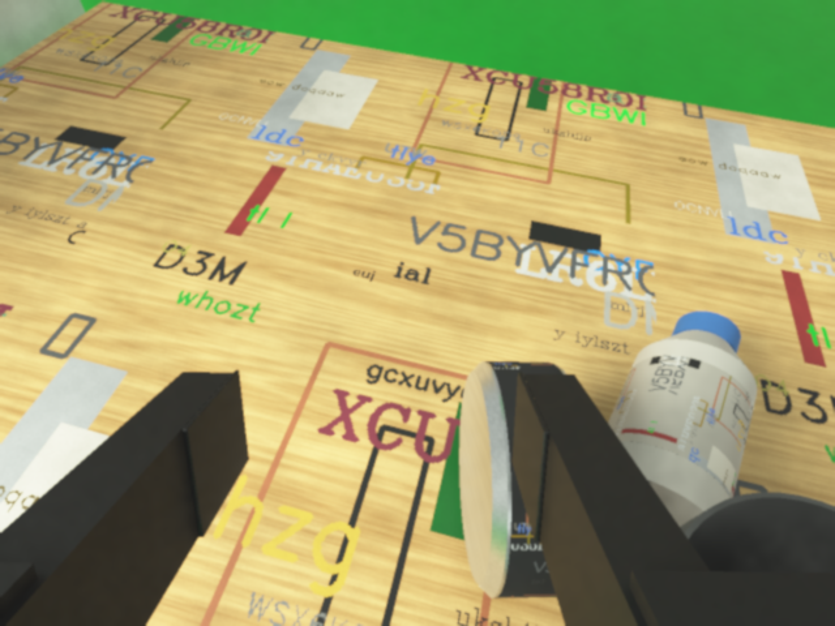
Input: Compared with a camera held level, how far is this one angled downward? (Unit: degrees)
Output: about 53 degrees
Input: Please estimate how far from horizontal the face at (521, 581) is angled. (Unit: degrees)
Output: about 71 degrees
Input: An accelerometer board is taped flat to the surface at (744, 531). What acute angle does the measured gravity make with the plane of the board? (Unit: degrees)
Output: about 3 degrees
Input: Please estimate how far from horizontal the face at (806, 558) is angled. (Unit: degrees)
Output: about 87 degrees
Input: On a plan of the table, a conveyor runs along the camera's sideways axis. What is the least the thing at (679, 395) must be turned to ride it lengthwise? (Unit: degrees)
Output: about 58 degrees
